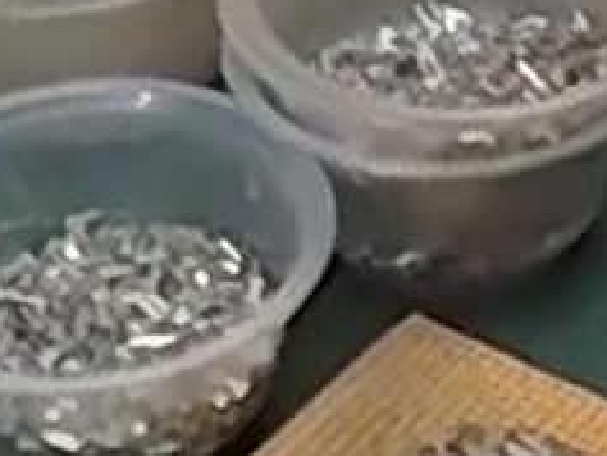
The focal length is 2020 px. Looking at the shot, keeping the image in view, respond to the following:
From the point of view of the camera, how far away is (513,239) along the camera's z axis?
523mm

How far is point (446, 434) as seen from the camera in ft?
1.547

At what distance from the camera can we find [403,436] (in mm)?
474

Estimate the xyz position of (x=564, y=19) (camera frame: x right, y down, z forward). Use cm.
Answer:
(7.1, -5.7, 55.0)

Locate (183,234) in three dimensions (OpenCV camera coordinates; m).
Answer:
(-0.031, 0.002, 0.520)

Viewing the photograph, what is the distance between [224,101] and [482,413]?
10.1 centimetres

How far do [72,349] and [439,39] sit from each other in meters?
0.137

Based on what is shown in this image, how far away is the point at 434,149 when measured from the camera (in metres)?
0.482

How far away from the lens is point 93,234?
20.58 inches

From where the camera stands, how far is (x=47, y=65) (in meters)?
0.558

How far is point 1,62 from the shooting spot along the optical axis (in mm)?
560

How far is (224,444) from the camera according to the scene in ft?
1.549

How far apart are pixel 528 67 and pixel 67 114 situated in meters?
0.122

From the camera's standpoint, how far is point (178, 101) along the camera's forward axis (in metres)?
0.502

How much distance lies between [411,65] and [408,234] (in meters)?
0.054

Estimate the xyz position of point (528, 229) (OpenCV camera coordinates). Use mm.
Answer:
(59, 0, 524)
